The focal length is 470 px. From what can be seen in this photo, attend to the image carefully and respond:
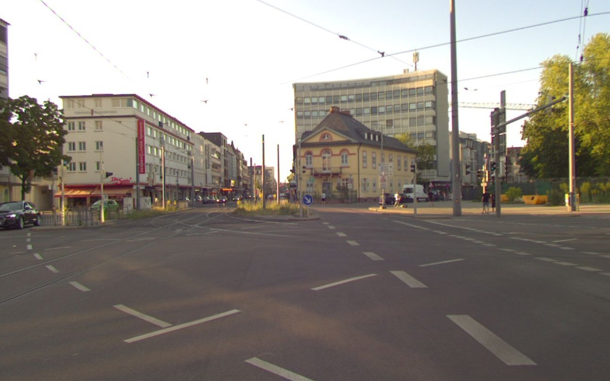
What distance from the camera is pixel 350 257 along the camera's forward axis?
407 inches

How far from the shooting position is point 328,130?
7249cm

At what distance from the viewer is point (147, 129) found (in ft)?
238

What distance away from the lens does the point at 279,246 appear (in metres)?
13.1

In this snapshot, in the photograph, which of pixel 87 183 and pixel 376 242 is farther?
pixel 87 183

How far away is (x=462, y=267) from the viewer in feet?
28.4

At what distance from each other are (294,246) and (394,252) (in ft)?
10.3

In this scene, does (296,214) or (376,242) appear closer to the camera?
(376,242)

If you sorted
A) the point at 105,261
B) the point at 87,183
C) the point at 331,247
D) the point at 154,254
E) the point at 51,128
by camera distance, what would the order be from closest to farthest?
1. the point at 105,261
2. the point at 154,254
3. the point at 331,247
4. the point at 51,128
5. the point at 87,183

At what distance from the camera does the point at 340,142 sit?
72.2m

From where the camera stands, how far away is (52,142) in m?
44.9

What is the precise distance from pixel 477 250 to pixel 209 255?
649 cm

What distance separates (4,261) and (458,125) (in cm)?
2581

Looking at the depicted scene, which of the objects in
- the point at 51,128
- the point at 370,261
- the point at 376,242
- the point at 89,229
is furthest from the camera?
the point at 51,128

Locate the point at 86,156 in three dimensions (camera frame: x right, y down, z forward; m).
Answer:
(-30.90, -4.69, 65.16)

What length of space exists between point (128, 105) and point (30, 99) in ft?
79.3

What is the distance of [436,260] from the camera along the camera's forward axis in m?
9.75

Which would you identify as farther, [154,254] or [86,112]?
[86,112]

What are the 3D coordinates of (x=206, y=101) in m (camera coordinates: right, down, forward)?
(-4.07, -3.58, 19.25)

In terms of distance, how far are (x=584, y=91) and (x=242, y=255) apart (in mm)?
69127

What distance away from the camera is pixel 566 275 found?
7.77 metres

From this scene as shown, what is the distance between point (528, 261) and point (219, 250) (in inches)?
286

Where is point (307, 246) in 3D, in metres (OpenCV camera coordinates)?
(0.06, 1.52, 13.30)
